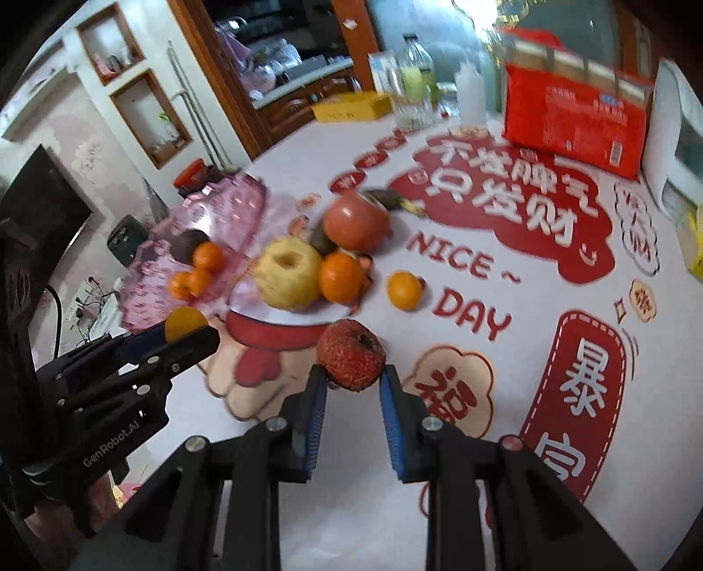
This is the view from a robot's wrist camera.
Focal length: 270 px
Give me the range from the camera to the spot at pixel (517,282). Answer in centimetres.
About 22.7 cm from the camera.

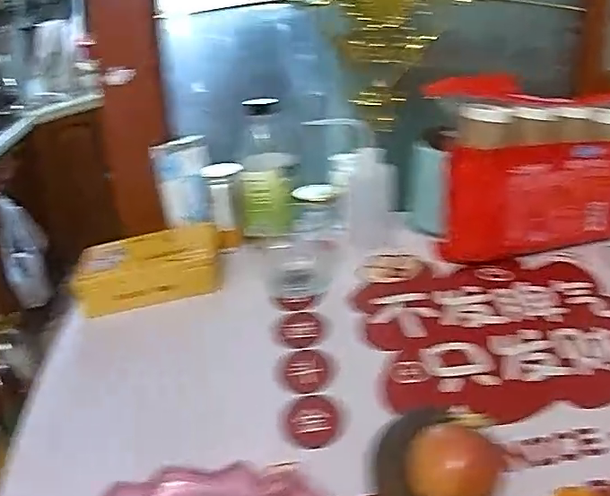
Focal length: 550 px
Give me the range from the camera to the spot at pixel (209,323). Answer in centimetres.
About 62.0 cm from the camera.

